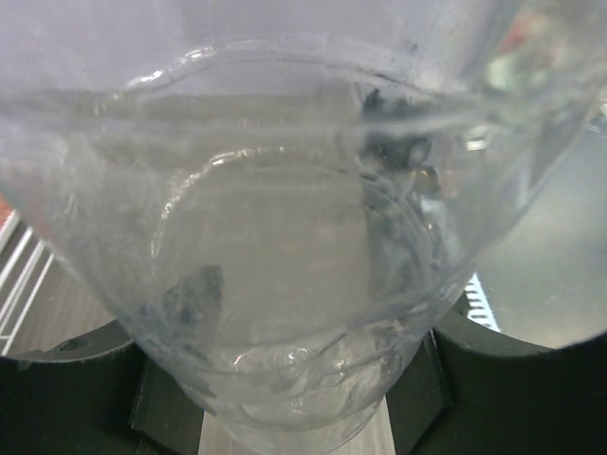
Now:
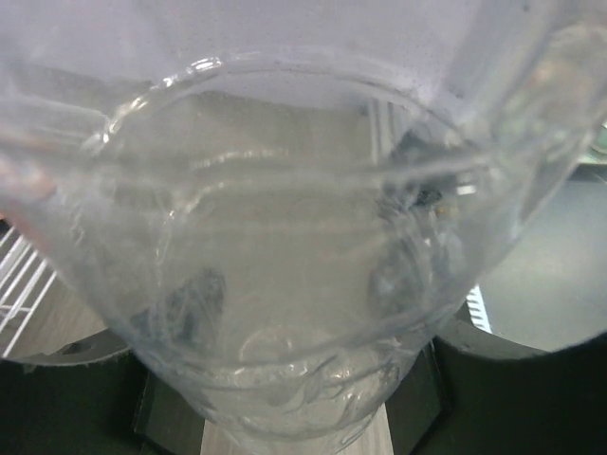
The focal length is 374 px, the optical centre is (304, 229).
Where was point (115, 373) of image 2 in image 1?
on the gripper
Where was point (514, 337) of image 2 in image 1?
[505, 290]
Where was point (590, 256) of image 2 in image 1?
[572, 198]
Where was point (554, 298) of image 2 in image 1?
[540, 244]
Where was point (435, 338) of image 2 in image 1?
on the gripper
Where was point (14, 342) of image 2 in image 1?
hidden
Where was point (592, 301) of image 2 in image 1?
[579, 242]
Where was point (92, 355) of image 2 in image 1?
on the gripper
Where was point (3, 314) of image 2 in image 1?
out of view
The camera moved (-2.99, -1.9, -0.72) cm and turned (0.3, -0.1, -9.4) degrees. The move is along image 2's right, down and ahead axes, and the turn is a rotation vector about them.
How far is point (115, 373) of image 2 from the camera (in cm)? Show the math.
Match in image 1: it moves with the camera, so can't triangulate
Estimated depth ≈ 6.0 cm
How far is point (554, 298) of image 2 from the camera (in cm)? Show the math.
Match in image 1: (540, 244)
Lens distortion: small
With the camera's turn undone = (540, 244) rotated by (-0.3, 0.1, 9.4) degrees = (535, 284)
Disparity in x = 535 − 554 = -19 px
Pixels from centre = 535 − 304 = 231 px
Depth = (focal length × move right − pixels from centre × move ahead) ÷ disparity = (374 × (-2.99) − 231 × (-0.72)) ÷ (-19) = (-1118.26 − (-166.32)) ÷ (-19) = -951.94 ÷ (-19) = 50.1 cm
